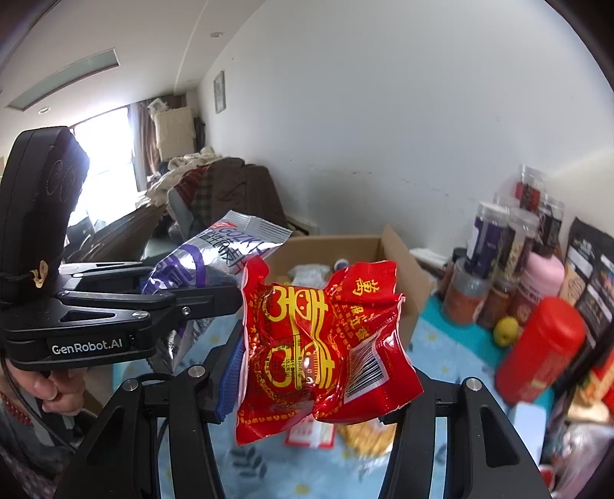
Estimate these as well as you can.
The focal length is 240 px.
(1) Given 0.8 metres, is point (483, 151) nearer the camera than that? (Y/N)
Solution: Y
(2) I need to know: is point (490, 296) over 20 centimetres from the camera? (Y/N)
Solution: Y
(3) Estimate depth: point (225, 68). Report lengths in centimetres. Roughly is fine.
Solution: About 139 centimetres from the camera.
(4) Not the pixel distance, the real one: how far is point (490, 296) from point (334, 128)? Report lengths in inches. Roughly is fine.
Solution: 29 inches or so.
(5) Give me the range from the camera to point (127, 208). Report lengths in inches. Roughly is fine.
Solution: About 110 inches from the camera.
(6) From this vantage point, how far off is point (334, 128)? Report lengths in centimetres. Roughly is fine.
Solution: Looks like 76 centimetres.
